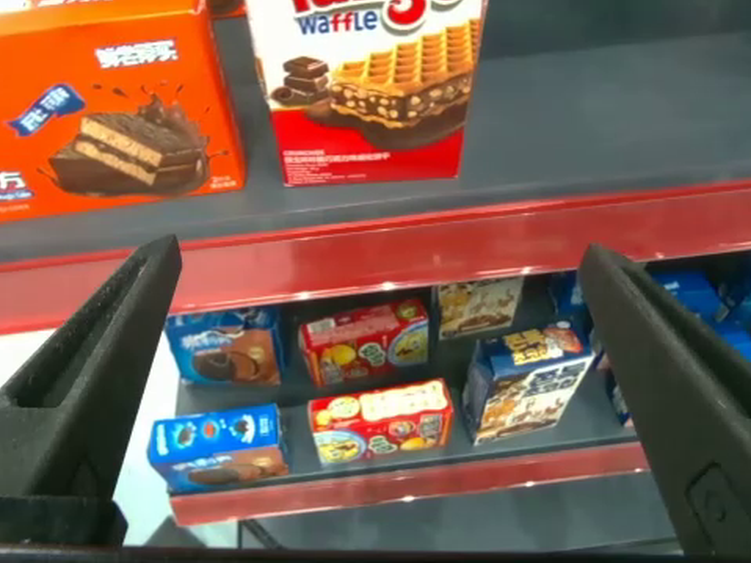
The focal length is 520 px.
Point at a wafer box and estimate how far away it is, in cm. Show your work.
Pixel: (364, 60)
Edges: (265, 92), (471, 92)
Size in the image = 471 - 265 = 206 px
Physical size ≈ 8.7 cm
Distance from the camera = focal length × physical size / size in the image = 520 × 8.7 / 206 = 22.0 cm
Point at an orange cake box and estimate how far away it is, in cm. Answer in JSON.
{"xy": [33, 110], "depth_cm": 21.5}
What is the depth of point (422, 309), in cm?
54.0
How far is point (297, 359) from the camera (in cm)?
60.9
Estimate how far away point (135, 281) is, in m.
0.106
